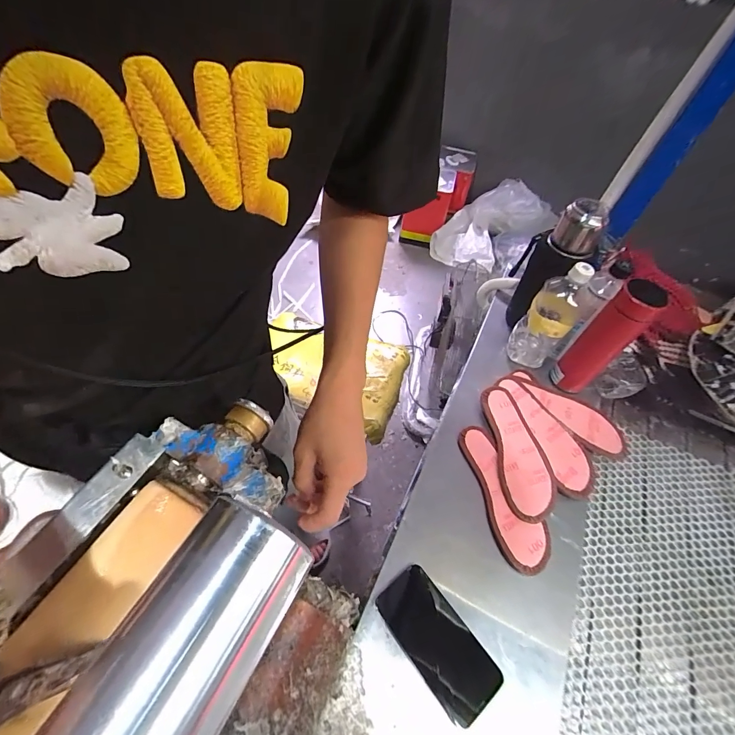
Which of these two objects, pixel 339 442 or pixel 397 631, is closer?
pixel 339 442

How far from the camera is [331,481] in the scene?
13.21 inches

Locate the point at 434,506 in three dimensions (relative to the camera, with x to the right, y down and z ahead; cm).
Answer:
(9.8, 20.4, 54.7)

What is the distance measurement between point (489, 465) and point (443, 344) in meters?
0.69

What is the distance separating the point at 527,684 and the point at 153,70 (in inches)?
25.22

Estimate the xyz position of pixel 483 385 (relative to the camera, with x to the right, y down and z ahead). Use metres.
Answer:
(0.254, 0.040, 0.816)

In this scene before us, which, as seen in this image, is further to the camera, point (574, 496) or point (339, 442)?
point (574, 496)

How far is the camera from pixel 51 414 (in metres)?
0.32

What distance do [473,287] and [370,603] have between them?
3.719 feet

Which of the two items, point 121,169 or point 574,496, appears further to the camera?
point 574,496

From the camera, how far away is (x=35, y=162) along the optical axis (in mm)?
160

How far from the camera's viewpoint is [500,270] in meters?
1.93

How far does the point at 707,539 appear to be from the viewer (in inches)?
22.19

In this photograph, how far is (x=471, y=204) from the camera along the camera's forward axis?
2066 mm

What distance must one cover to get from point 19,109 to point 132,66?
47mm

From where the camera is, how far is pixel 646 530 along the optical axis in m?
0.57

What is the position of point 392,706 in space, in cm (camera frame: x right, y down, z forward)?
(2.9, 38.5, 42.2)

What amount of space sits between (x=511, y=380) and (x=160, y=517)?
0.57 m

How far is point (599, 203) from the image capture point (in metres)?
0.62

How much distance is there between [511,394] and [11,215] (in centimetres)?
63.4

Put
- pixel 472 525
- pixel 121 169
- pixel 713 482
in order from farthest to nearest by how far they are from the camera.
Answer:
pixel 713 482 → pixel 472 525 → pixel 121 169

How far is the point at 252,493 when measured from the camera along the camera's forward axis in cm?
29.2

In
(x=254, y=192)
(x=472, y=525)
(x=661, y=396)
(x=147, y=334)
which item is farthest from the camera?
(x=661, y=396)
